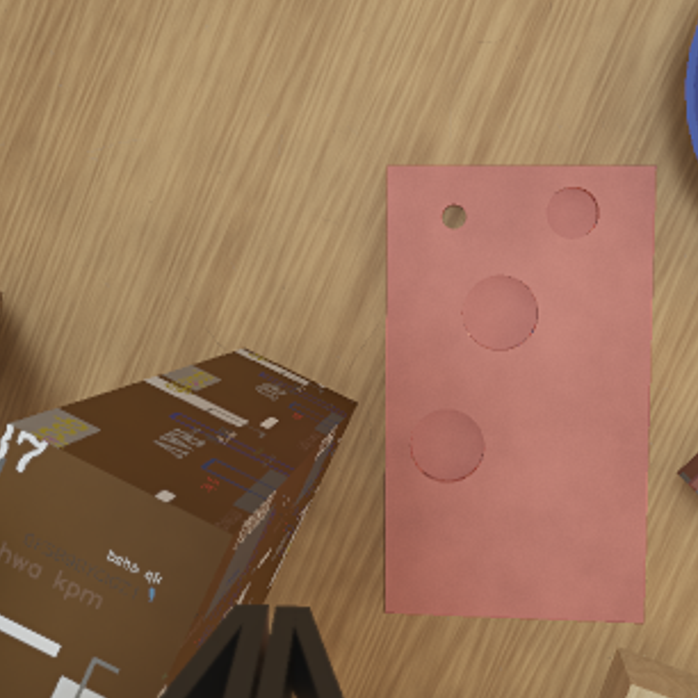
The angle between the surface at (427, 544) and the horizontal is 0°.
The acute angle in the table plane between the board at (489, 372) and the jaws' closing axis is 88°.
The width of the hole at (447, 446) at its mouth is 1.2 inches.
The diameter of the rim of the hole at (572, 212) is 0.8 inches.
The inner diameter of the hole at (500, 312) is 1.2 inches.
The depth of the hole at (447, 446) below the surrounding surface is 0.2 inches.
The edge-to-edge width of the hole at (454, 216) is 0.4 inches.
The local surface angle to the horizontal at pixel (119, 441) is 90°.
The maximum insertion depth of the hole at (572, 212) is 0.3 inches.
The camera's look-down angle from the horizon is 81°.
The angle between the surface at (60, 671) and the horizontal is 0°.
